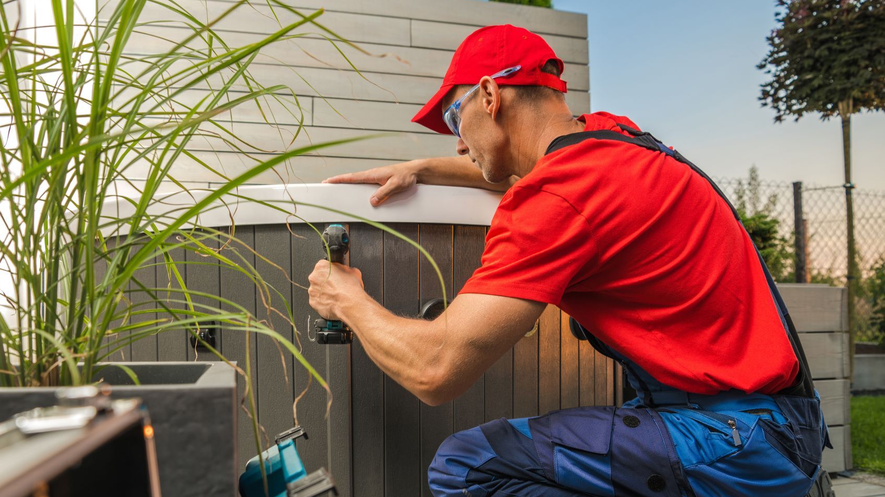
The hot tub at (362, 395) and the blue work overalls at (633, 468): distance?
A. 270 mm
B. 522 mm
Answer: B
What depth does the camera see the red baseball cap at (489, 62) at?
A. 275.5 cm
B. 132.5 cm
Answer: B
